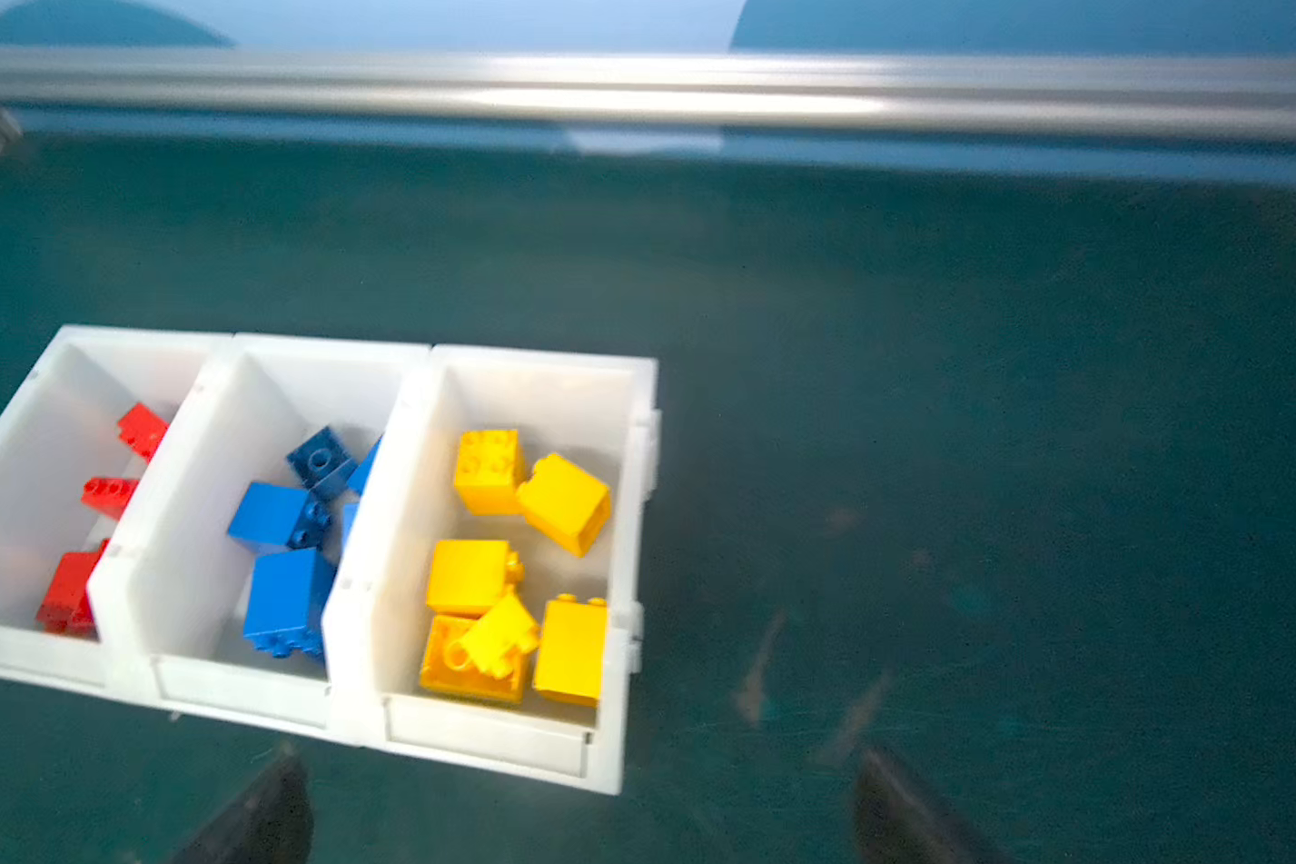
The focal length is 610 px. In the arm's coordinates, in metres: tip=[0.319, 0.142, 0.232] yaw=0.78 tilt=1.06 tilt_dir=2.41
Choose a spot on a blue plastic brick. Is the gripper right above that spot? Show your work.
Blue plastic brick: at (293, 576)
Where the gripper would land: (612, 859)
Error right in the image ≈ -0.154 m
Error up in the image ≈ 0.114 m
Image right, in the arm's axes = (cos(yaw), sin(yaw)) = (cos(0.78), sin(0.78)) = (0.711, 0.703)
Image up, in the arm's axes = (-sin(yaw), cos(yaw)) = (-0.703, 0.711)
Move = error right × image right + error up × image up = -0.154 × (0.711, 0.703) + 0.114 × (-0.703, 0.711) = (-0.190, -0.027) m
Goal = tip + move = (0.319, 0.142) + (-0.190, -0.027) = (0.129, 0.115) m
Distance to move = √((-0.190)² + (-0.027)²) = 0.192 m
Lined up (within 0.02 m)? 0.192 ≥ 0.02, so no
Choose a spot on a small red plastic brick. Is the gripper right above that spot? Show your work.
Small red plastic brick: at (142, 428)
Where the gripper would land: (612, 859)
Error right in the image ≈ -0.290 m
Error up in the image ≈ 0.223 m
Image right, in the arm's axes = (cos(yaw), sin(yaw)) = (cos(0.78), sin(0.78)) = (0.711, 0.703)
Image up, in the arm's axes = (-sin(yaw), cos(yaw)) = (-0.703, 0.711)
Move = error right × image right + error up × image up = -0.290 × (0.711, 0.703) + 0.223 × (-0.703, 0.711) = (-0.363, -0.045) m
Goal = tip + move = (0.319, 0.142) + (-0.363, -0.045) = (-0.044, 0.097) m
Distance to move = √((-0.363)² + (-0.045)²) = 0.366 m
Lined up (within 0.02 m)? 0.366 ≥ 0.02, so no
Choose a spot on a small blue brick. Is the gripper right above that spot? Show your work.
Small blue brick: at (281, 515)
Where the gripper would land: (612, 859)
Error right in the image ≈ -0.178 m
Error up in the image ≈ 0.156 m
Image right, in the arm's axes = (cos(yaw), sin(yaw)) = (cos(0.78), sin(0.78)) = (0.711, 0.703)
Image up, in the arm's axes = (-sin(yaw), cos(yaw)) = (-0.703, 0.711)
Move = error right × image right + error up × image up = -0.178 × (0.711, 0.703) + 0.156 × (-0.703, 0.711) = (-0.236, -0.014) m
Goal = tip + move = (0.319, 0.142) + (-0.236, -0.014) = (0.083, 0.128) m
Distance to move = √((-0.236)² + (-0.014)²) = 0.236 m
Lined up (within 0.02 m)? 0.236 ≥ 0.02, so no
